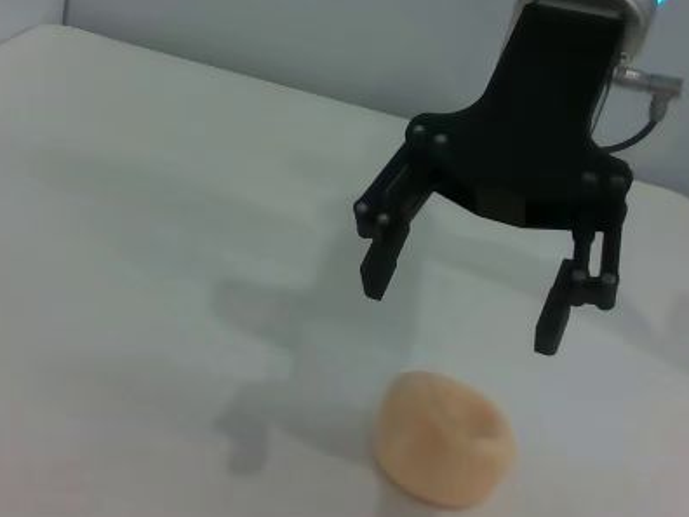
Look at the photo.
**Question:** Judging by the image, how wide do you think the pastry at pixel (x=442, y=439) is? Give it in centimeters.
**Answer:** The pastry at pixel (x=442, y=439): about 6.2cm.

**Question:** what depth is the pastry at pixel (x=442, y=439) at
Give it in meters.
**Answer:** About 0.452m from the camera.

